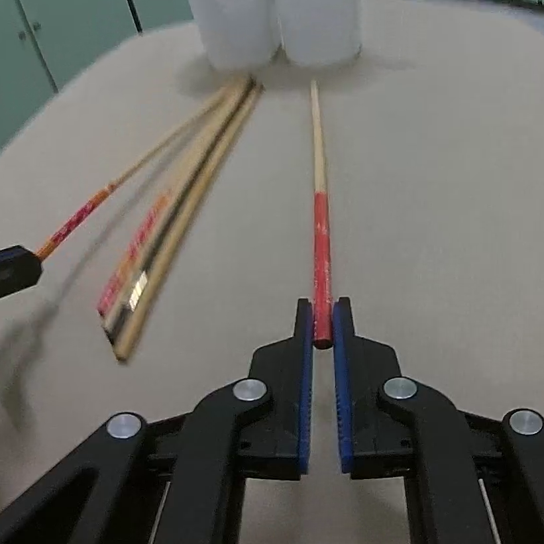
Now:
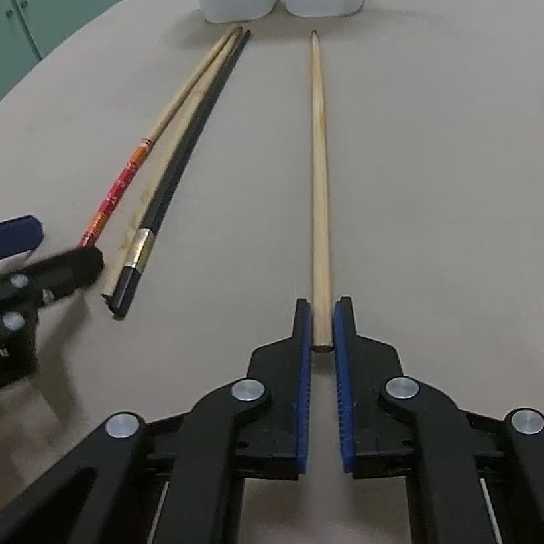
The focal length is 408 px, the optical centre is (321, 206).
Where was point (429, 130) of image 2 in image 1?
[410, 185]
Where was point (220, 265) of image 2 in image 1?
[220, 307]
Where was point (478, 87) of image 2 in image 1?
[459, 140]
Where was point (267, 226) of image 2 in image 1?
[261, 274]
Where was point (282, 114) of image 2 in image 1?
[278, 168]
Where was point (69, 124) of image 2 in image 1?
[84, 166]
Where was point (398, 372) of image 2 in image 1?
on the gripper
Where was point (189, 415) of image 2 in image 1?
on the gripper
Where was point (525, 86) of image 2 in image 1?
[505, 137]
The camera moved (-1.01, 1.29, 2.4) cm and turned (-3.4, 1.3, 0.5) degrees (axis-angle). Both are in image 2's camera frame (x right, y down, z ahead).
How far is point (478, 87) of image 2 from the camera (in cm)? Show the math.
Match in image 1: (459, 140)
Lens distortion: too large to triangulate
Depth: about 21.5 cm
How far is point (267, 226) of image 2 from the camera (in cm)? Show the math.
Match in image 1: (261, 274)
Lens distortion: small
Corrected for the turn = (261, 274) rotated by (3.4, -1.3, -0.5) degrees = (253, 250)
Disparity in y = 250 - 226 = 24 px
Pixels from centre = 250 - 206 = 44 px
Depth = (focal length * move down - pixels from centre * move ahead) / disparity = (408 * 1.29 - 44 * 2.4) / 24 = (526.32 - 105.6) / 24 = 420.72 / 24 = 17.5 cm
